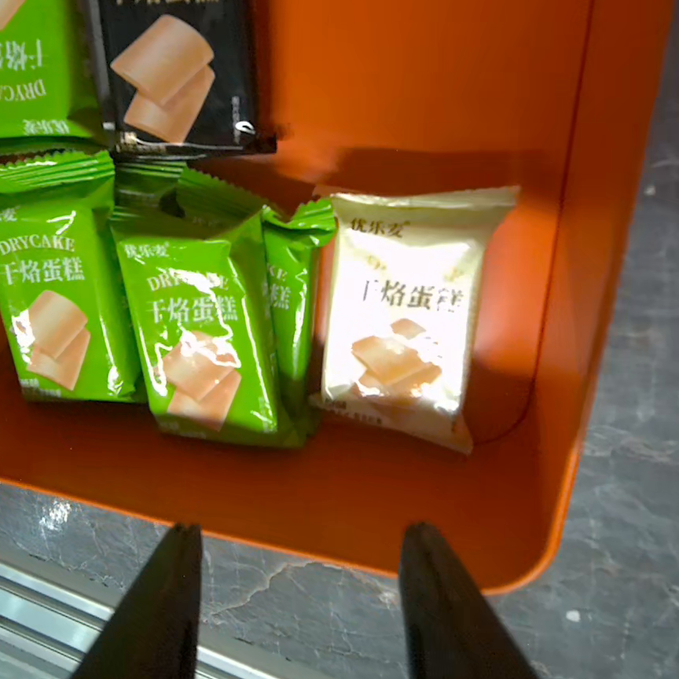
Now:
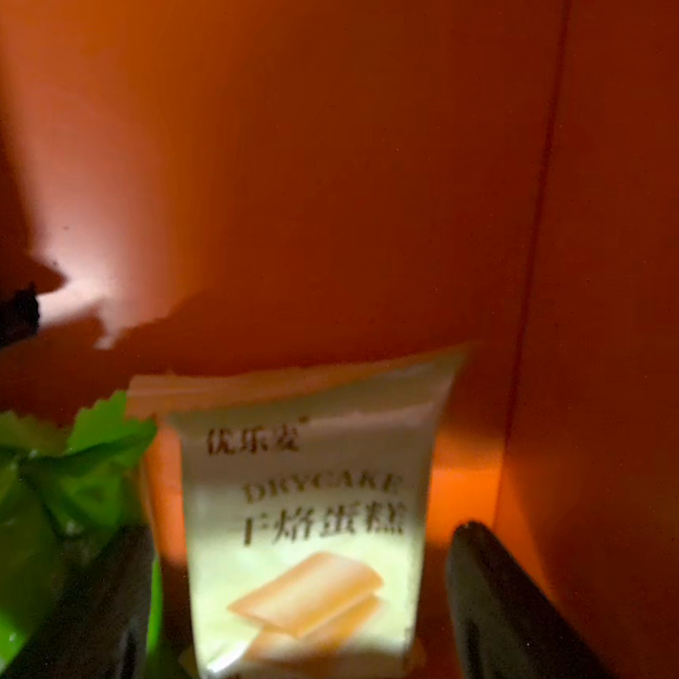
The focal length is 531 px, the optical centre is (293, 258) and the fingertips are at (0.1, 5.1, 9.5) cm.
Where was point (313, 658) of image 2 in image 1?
[393, 404]
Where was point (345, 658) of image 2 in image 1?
[414, 412]
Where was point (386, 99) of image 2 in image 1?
[484, 43]
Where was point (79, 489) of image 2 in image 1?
[290, 248]
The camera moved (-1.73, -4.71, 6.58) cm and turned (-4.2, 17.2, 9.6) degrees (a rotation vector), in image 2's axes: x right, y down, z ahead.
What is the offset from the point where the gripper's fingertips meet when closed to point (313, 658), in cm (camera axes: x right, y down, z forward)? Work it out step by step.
In image 1: (393, 404)
Lens distortion: small
Without the rotation = (393, 404) rotated by (4.2, -17.2, -9.6) degrees = (252, 356)
Shift in y = 356 − 658 = -302 px
Pixels from centre = 356 − 258 = 98 px
Depth = (focal length × move down − pixels from centre × move ahead) ÷ shift = (531 × (-4.71) − 98 × 6.58) ÷ (-302) = (-2501.01 − 644.84) ÷ (-302) = -3145.85 ÷ (-302) = 10.4 cm
Right of the camera ≈ 0.4 cm
Down from the camera ≈ 7.3 cm
From the fingertips = (right, down, depth) − fingertips = (0.4, 7.3, 10.4) − (0.1, 5.1, 9.5) = (0.3, 2.2, 0.9) cm
Would the fingertips close on that exact spot? no
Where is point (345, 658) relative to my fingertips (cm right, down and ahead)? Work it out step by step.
In image 1: (414, 412)
Lens distortion: small
Without the rotation = (414, 412) rotated by (4.2, -17.2, -9.6) degrees = (272, 359)
Shift in y = 359 − 658 = -299 px
Pixels from centre = 359 − 258 = 101 px
Depth = (focal length × move down − pixels from centre × move ahead) ÷ shift = (531 × (-4.71) − 101 × 6.58) ÷ (-299) = (-2501.01 − 664.58) ÷ (-299) = -3165.59 ÷ (-299) = 10.6 cm
Right of the camera ≈ 1.0 cm
Down from the camera ≈ 7.5 cm
From the fingertips = (right, down, depth) − fingertips = (1.0, 7.5, 10.6) − (0.1, 5.1, 9.5) = (0.9, 2.4, 1.1) cm
Would the fingertips close on that exact spot? no
